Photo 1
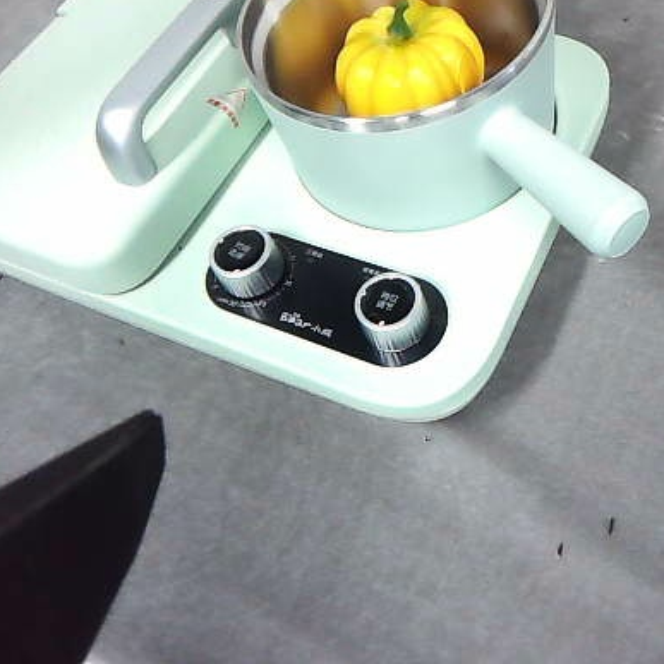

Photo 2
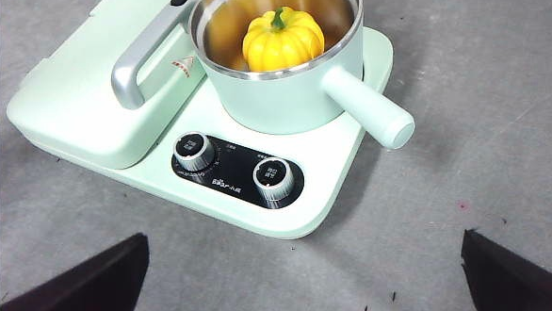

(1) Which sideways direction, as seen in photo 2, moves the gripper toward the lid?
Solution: Left
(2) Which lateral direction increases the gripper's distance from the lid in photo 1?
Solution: Right
